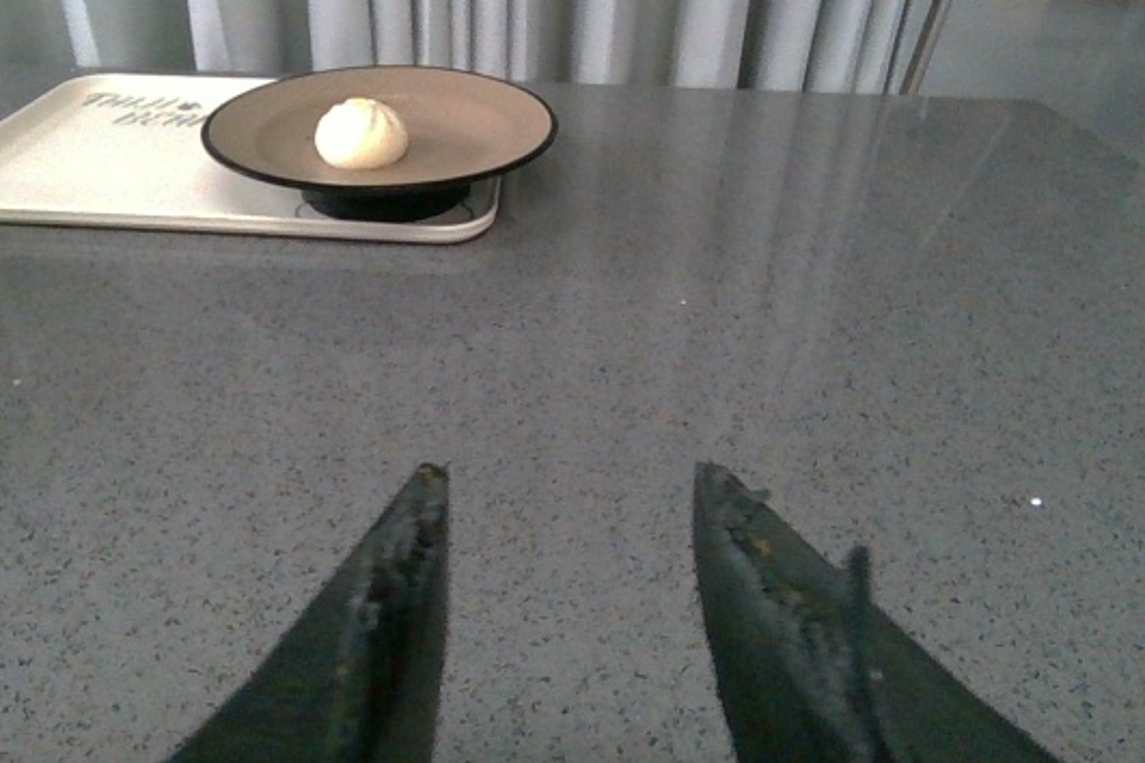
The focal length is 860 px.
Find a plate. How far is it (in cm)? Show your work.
Position in the image: (475, 128)
Edges: (206, 144), (554, 119)
Size in the image = sqrt((554 - 206)^2 + (144 - 119)^2) = 349 px
True size ≈ 21.9 cm
Distance from the camera = focal length * true size / size in the image = 860 * 21.9 / 349 = 54.0 cm
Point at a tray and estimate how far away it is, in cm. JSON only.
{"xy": [102, 154], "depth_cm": 63.0}
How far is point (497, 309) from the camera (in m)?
0.46
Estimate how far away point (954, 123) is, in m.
0.73
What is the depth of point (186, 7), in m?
0.84
